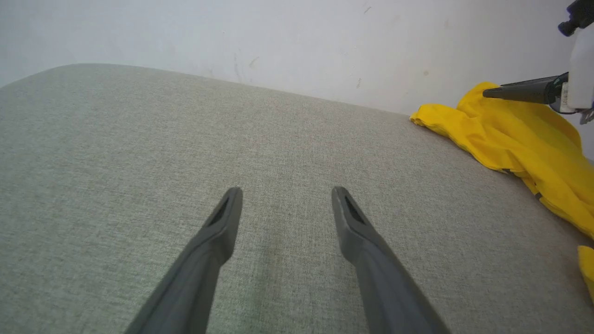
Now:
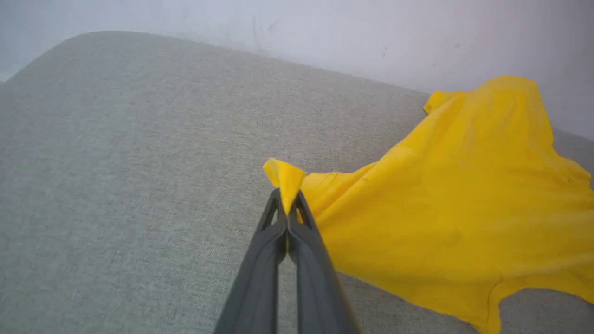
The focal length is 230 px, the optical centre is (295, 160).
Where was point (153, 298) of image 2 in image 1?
[59, 306]
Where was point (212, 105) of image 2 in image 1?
[180, 112]
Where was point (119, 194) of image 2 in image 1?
[51, 187]
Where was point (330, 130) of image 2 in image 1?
[303, 134]
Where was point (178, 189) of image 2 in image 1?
[122, 183]
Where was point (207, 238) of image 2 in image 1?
[145, 234]
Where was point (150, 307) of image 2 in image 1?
[52, 318]
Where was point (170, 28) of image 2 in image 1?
[155, 67]
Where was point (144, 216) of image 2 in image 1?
[74, 209]
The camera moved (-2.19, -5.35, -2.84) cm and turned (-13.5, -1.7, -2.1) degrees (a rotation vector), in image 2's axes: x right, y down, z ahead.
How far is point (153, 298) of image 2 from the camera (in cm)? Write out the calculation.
Same point in image 1: (59, 306)
Lens distortion: too large to triangulate
Depth: about 15.7 cm
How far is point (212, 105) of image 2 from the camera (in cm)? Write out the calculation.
Same point in image 1: (180, 112)
Lens distortion: small
Corrected for the turn = (180, 112) rotated by (13.5, 1.7, 2.1) degrees = (182, 48)
Parallax in y = 48 - 105 = -57 px
Pixels from centre = 48 - 160 = -112 px
Depth = (focal length * move down - pixels from centre * move ahead) / parallax = (230 * (-5.35) - (-112) * (-2.84)) / (-57) = (-1230.5 - 318.08) / (-57) = -1548.58 / (-57) = 27.2 cm
